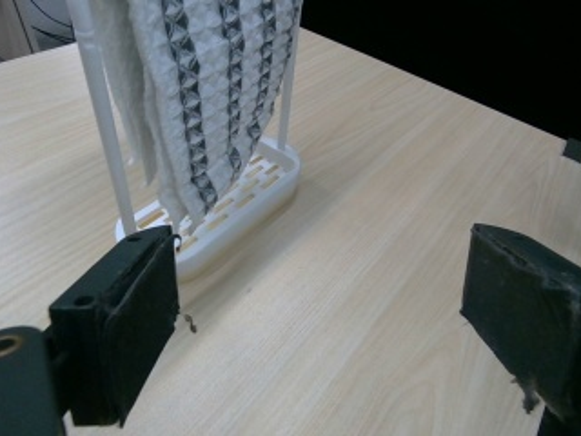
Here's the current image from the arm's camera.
(1) So how far away from us is the point at (443, 262) in this picture?
[1] 12 inches
[2] 18 inches
Solution: [1] 12 inches
(2) Who's farther from the camera here, the point at (207, 284) or the point at (315, 164)?
[1] the point at (315, 164)
[2] the point at (207, 284)
Solution: [1] the point at (315, 164)
(3) dist the point at (207, 284) to the point at (113, 177)?
[1] 4 inches
[2] 7 inches
Solution: [1] 4 inches
(4) Tell me how far into the scene the point at (113, 177) sits, measured from the camera.
[1] 5 inches
[2] 8 inches
[3] 14 inches
Solution: [2] 8 inches
(5) how far away is the point at (289, 222) from the camera in this shot
[1] 7 inches
[2] 13 inches
[3] 24 inches
Solution: [2] 13 inches
(6) farther from camera: the point at (427, 266) than the point at (345, 178)?
[1] No
[2] Yes
Solution: [1] No
